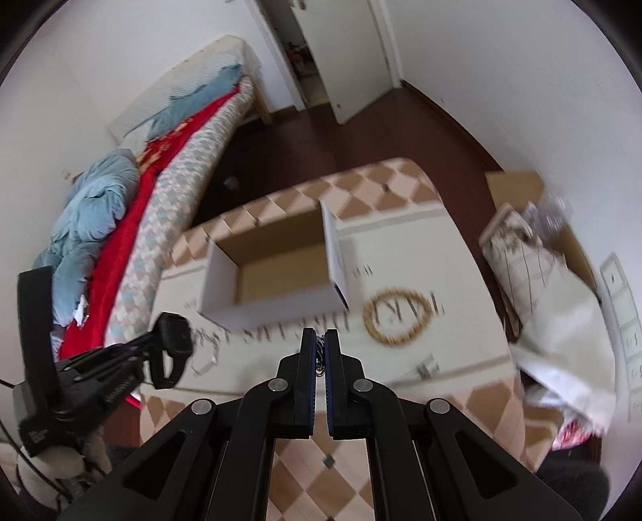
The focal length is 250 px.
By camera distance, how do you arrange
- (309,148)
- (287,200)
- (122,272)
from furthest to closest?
(309,148) > (122,272) > (287,200)

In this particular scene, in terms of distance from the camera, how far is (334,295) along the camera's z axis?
272mm

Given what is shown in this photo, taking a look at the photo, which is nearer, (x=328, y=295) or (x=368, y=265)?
(x=328, y=295)

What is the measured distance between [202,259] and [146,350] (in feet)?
0.997

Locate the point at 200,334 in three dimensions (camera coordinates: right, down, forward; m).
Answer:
(-0.192, 0.100, 0.362)

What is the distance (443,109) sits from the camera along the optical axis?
1.151 metres

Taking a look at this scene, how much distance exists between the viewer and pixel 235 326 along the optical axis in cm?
33.1

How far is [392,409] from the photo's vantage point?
0.205ft

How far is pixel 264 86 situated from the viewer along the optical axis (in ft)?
5.311

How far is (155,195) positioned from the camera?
0.677 m

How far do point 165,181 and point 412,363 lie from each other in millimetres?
906

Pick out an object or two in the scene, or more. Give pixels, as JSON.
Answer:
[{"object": "silver chain bracelet", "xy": [319, 354]}, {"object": "carton", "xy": [579, 256]}]

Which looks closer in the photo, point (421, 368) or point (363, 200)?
point (421, 368)

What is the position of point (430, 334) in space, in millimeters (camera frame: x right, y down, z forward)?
(128, 72, 258)

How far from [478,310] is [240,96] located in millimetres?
1656

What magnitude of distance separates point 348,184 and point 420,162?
0.868m

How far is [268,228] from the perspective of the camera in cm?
34.2

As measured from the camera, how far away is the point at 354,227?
1.224 ft
